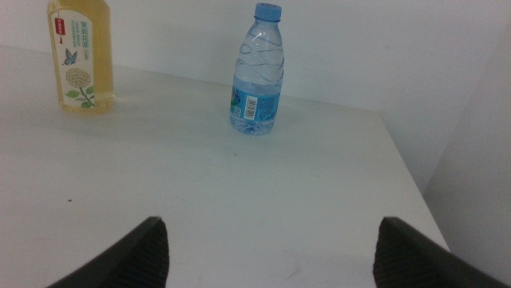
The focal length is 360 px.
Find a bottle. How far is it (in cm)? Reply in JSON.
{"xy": [259, 62], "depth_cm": 44.6}
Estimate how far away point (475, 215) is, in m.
0.569
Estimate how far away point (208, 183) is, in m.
0.392
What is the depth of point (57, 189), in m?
0.346
